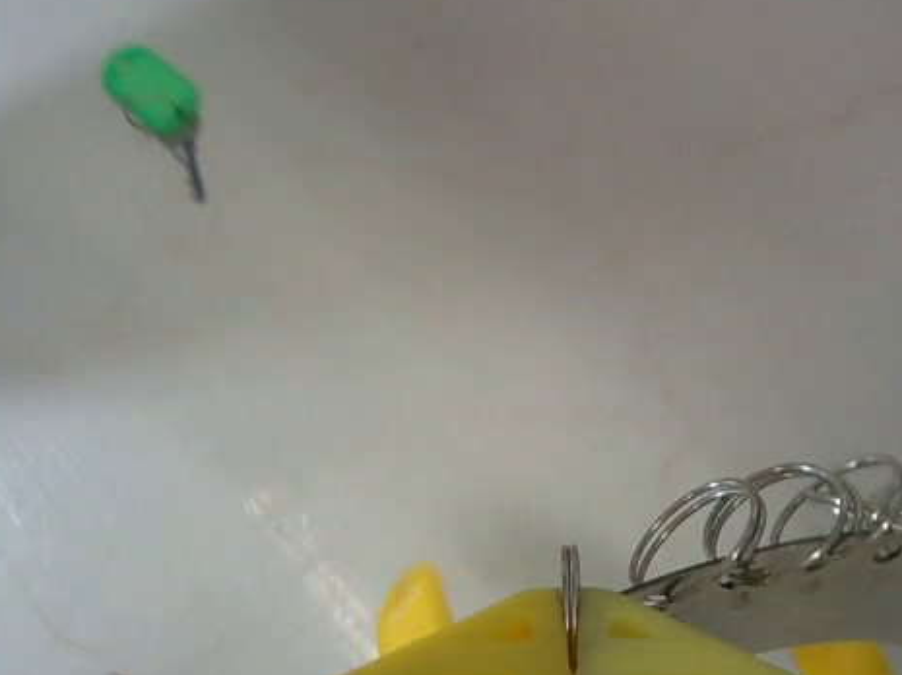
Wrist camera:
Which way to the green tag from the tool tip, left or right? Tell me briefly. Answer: Left, judging by the image.
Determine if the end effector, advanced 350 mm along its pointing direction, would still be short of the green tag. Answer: Nope.
